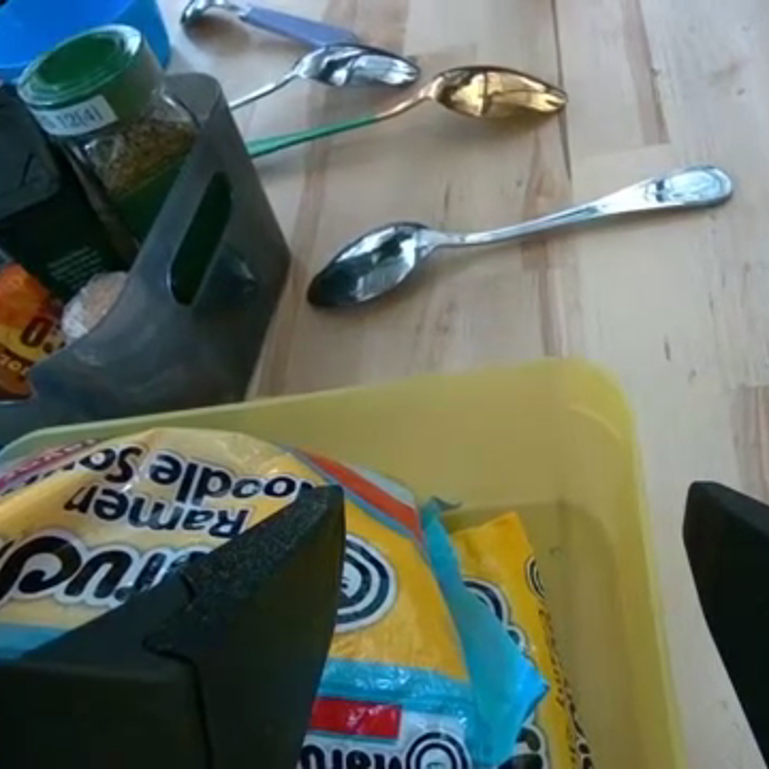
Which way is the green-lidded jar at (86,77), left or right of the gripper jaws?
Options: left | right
left
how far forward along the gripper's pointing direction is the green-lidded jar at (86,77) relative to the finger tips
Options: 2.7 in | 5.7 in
5.7 in
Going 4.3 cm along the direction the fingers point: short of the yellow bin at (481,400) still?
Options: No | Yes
Yes
